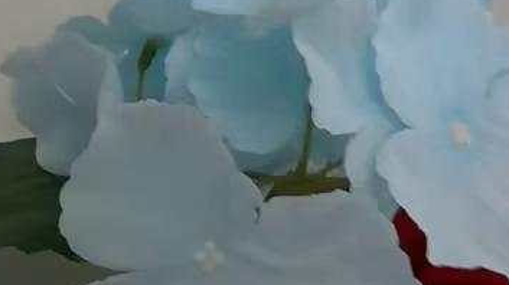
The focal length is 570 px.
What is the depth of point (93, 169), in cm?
9.2
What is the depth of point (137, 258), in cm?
9.6
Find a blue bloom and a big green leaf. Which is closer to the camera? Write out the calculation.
Blue bloom: at (204, 274), depth ≈ 9.7 cm
Big green leaf: at (6, 193), depth ≈ 12.8 cm
Compare the depths: 9.7 < 12.8
Closer: blue bloom
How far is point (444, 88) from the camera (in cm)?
11.0
